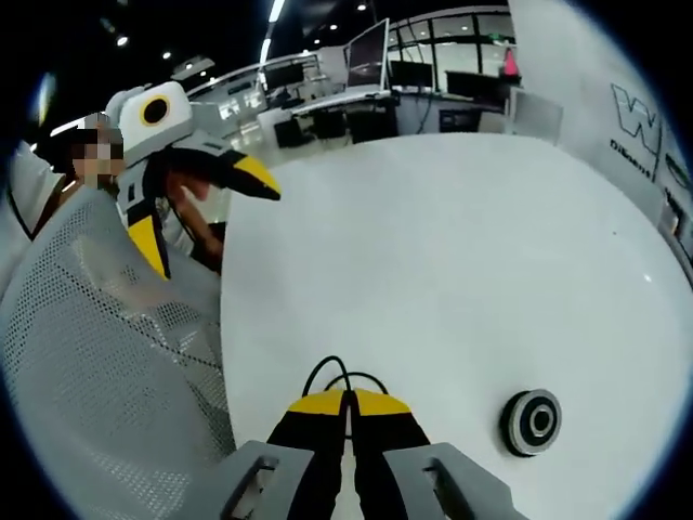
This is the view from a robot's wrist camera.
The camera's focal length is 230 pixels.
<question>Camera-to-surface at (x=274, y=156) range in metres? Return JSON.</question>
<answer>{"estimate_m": 2.899}</answer>
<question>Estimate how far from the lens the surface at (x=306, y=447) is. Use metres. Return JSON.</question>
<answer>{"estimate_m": 0.055}</answer>
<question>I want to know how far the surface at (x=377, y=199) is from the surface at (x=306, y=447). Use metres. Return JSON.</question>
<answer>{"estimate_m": 0.266}</answer>
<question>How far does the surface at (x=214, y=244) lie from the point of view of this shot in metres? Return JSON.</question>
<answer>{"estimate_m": 0.706}</answer>
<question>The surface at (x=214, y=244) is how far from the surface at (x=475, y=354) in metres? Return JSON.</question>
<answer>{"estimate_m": 0.820}</answer>
